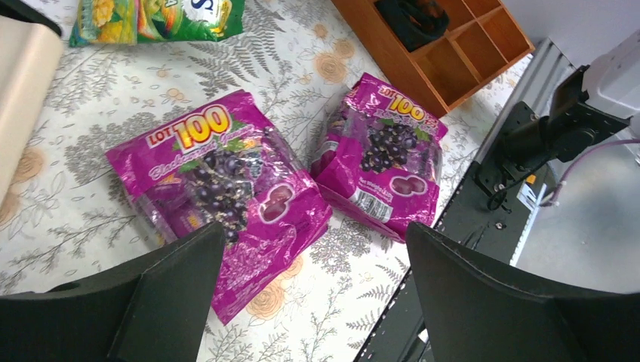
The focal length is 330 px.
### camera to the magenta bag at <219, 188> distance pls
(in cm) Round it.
It's 26 cm away.

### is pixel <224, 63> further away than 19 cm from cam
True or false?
true

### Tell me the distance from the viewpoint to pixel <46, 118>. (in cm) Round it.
About 29 cm.

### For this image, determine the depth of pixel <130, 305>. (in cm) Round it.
I'd say 7 cm.

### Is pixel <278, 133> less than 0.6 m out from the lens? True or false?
true

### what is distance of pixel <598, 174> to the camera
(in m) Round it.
Estimated at 0.58 m.

